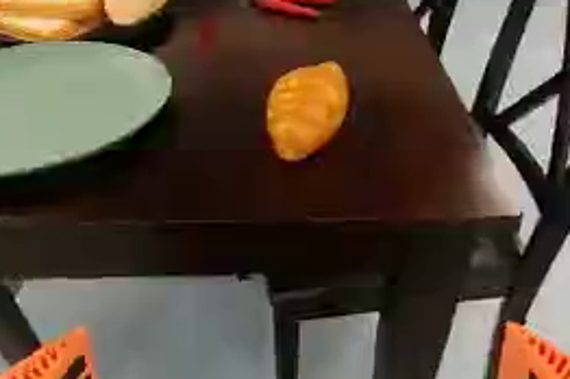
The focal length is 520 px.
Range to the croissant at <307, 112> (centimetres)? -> around 41.1 centimetres
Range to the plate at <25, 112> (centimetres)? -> around 45.4 centimetres
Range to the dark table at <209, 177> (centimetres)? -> around 39.8 centimetres
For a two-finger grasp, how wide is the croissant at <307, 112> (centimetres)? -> around 7.0 centimetres
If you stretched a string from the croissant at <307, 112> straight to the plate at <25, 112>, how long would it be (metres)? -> around 0.252 metres
